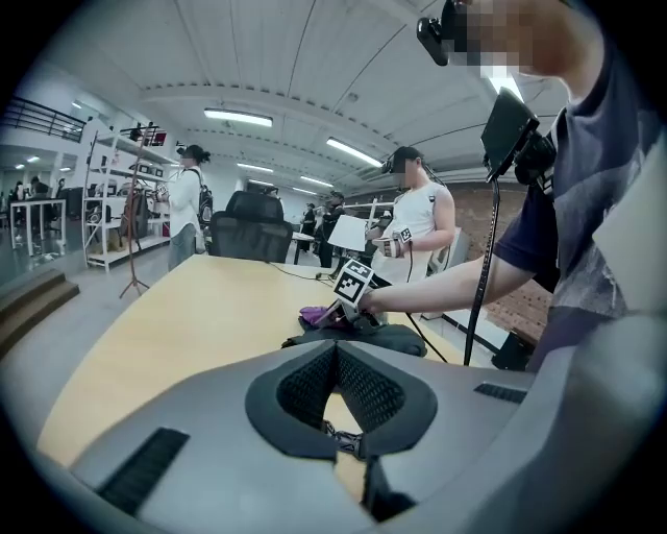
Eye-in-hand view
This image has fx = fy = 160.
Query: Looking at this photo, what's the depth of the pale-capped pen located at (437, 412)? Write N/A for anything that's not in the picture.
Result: N/A
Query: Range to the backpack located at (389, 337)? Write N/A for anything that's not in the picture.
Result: 0.36 meters
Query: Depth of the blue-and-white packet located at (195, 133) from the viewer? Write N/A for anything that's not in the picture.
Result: N/A
